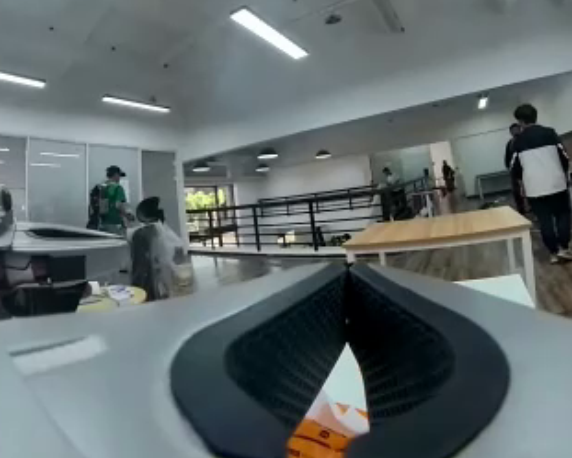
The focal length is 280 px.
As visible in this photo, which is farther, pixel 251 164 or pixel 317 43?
pixel 251 164

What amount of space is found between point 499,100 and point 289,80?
358.5 centimetres

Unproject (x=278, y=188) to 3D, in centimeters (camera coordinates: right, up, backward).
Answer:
(-15.4, 76.8, -542.6)

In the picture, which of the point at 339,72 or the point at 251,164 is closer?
the point at 339,72

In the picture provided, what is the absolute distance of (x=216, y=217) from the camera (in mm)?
5473

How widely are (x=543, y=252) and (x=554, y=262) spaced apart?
11.62 inches

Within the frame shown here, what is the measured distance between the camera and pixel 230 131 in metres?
4.851

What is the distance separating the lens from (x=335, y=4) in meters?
1.906

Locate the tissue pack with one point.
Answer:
[317, 447]

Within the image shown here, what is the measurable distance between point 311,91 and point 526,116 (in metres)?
2.963

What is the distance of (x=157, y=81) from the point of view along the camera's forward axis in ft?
15.077

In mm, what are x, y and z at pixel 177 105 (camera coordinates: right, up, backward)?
(-2337, 2360, -5318)

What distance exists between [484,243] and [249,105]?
4.216 meters

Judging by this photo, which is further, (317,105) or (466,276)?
(317,105)

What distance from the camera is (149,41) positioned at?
324.0cm

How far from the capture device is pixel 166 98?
4.949 metres

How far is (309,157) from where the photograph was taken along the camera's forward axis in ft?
16.357

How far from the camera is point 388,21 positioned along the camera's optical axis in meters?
2.577
